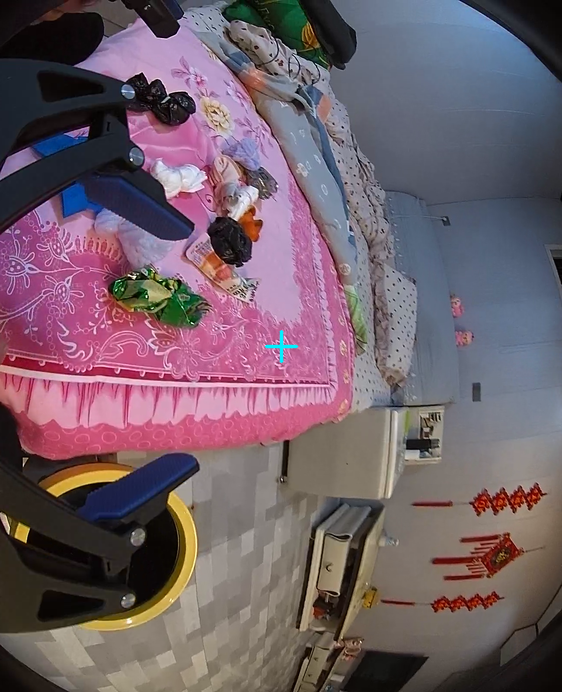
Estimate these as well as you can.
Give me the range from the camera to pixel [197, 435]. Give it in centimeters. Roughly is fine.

31 centimetres

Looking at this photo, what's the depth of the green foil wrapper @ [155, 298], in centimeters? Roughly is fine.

20 centimetres

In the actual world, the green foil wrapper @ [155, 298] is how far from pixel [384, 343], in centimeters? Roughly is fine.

154 centimetres

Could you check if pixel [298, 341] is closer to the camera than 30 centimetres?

no

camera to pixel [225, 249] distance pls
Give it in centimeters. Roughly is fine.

33 centimetres

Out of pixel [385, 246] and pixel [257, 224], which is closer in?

pixel [257, 224]

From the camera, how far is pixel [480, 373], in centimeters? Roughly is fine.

172 centimetres

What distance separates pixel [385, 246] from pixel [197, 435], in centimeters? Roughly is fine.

189 centimetres

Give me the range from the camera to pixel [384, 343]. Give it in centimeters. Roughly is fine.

151 centimetres

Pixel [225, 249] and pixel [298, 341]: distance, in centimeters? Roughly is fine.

25 centimetres

